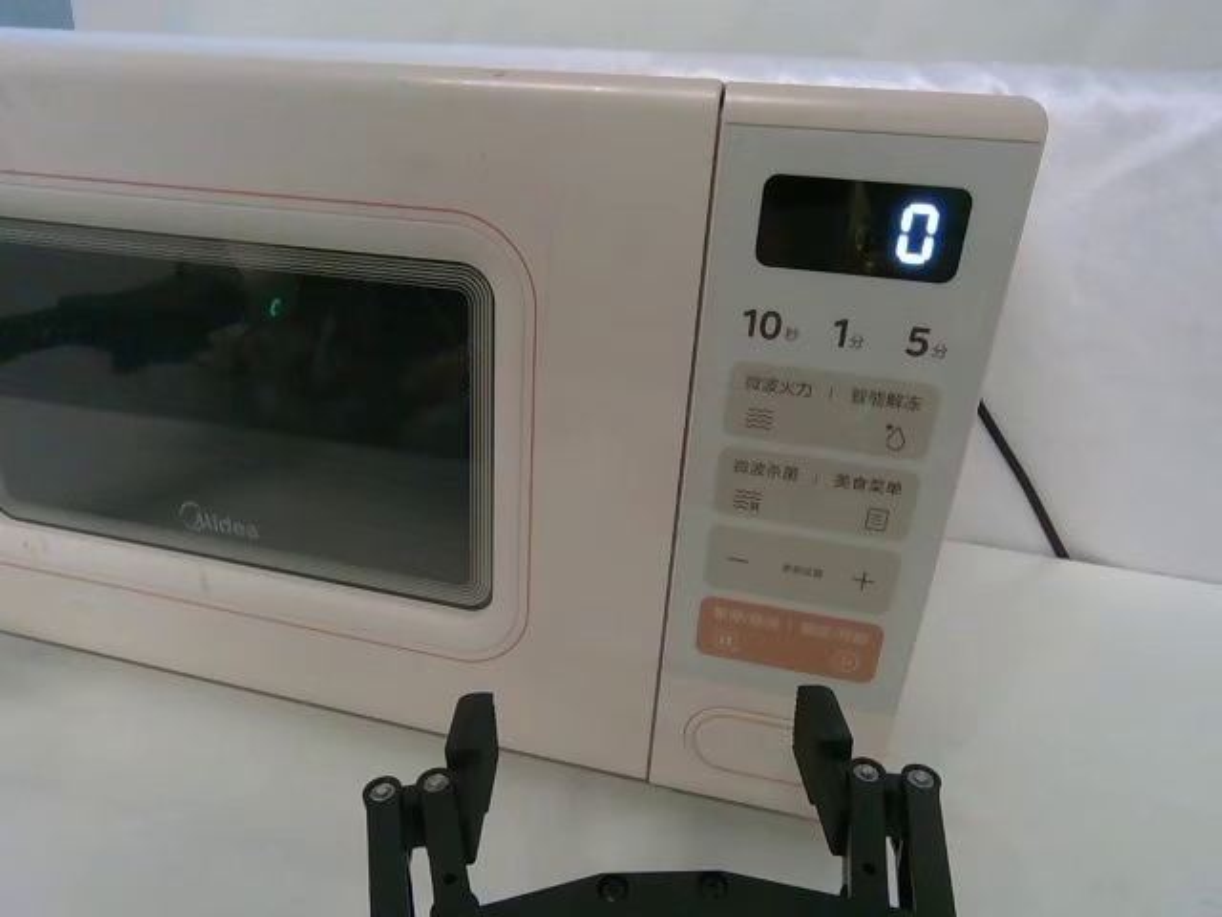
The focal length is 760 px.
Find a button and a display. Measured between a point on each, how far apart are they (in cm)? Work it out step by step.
Button: at (867, 415), depth: about 21.4 cm
Display: at (821, 224), depth: about 19.9 cm
Offset across the image: about 5.3 cm
Depth offset = 21.4 - 19.9 = 1.5 cm
Straight-line distance = sqrt(offset across the image^2 + depth offset^2) = sqrt(5.3^2 + 1.5^2) = 5.5 cm
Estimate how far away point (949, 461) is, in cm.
21.4
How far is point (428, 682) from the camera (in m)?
0.293
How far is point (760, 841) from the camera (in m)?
0.281
